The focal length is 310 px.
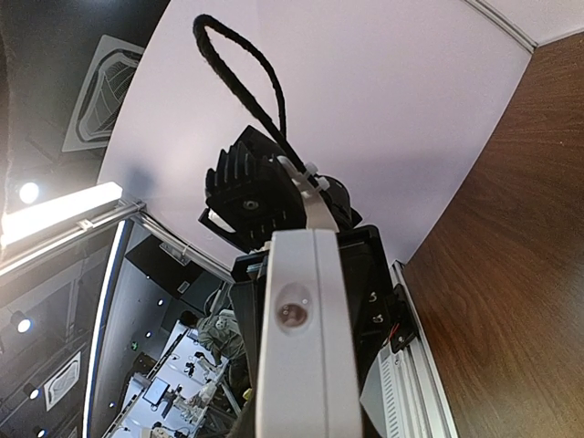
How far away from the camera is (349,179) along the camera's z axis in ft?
2.504

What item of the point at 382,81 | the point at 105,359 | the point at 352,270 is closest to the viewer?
the point at 352,270

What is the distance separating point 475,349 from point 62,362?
499.5 cm

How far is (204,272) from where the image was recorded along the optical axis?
3.242 feet

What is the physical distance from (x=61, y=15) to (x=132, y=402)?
3.774 meters

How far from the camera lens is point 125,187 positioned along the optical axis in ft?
2.822

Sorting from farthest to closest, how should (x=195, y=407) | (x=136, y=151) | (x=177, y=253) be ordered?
(x=195, y=407) > (x=177, y=253) > (x=136, y=151)

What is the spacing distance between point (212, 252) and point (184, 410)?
9.318ft

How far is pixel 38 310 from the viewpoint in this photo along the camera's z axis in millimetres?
2641

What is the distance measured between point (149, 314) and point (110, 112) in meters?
4.232

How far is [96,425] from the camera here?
4.162 m

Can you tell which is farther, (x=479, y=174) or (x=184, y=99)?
(x=184, y=99)

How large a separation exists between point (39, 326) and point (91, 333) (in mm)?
1222

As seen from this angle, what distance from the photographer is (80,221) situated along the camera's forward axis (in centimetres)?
61.7

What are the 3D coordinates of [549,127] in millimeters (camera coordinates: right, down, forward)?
(458, -162, 412)

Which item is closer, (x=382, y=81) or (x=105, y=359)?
(x=382, y=81)

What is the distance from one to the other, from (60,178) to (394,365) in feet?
8.746

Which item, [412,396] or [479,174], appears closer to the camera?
[412,396]

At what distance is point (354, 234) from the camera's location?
0.182 m

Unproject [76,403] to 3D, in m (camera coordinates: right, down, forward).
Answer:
(-3.716, 3.154, 3.631)

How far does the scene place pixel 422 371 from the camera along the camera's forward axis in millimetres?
435

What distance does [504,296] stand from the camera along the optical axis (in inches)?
14.28

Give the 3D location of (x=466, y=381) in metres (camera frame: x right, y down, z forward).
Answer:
(0.231, 0.223, 0.335)
